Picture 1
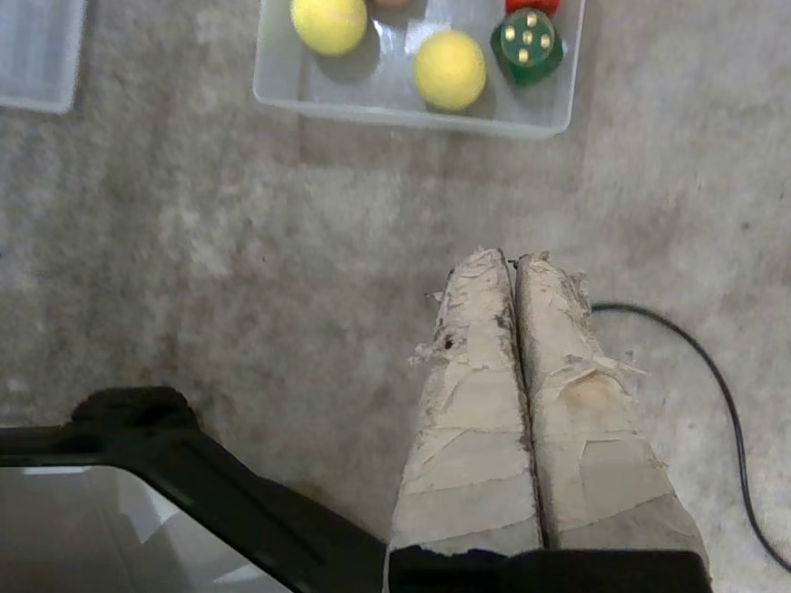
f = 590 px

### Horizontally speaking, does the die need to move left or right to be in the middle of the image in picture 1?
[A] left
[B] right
[A] left

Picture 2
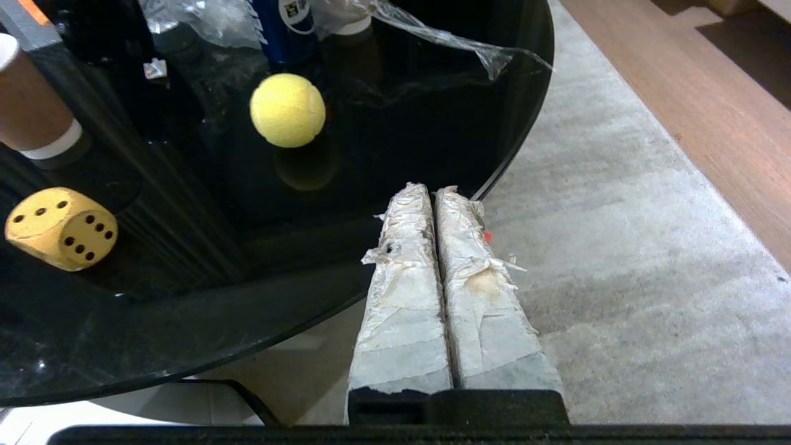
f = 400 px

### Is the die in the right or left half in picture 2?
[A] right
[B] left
[B] left

